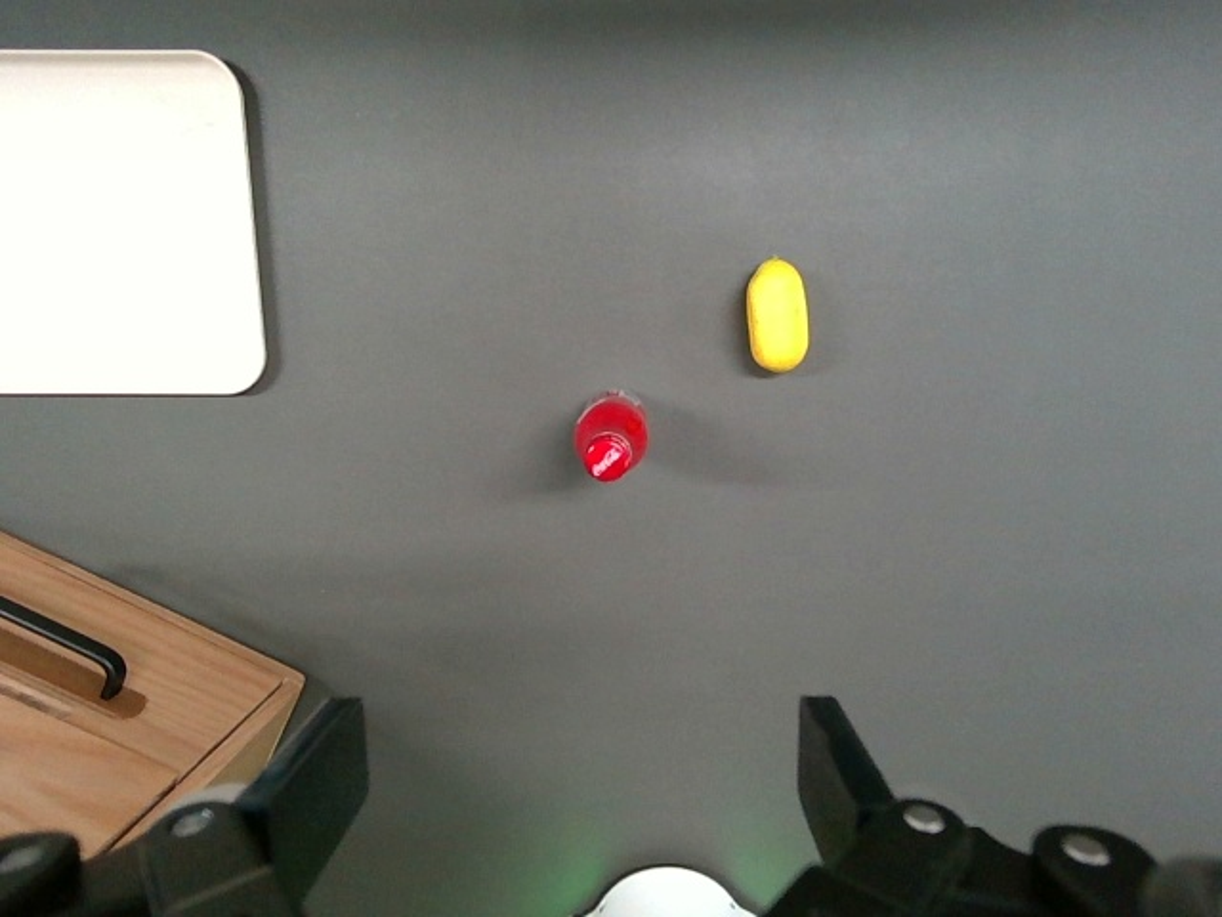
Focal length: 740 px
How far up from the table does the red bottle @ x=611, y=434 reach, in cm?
14.4 centimetres.
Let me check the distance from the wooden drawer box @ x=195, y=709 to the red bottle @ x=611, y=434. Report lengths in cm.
39.7 centimetres.
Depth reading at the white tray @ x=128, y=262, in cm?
59.8 centimetres.
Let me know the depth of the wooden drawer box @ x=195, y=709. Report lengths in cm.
57.0 centimetres.
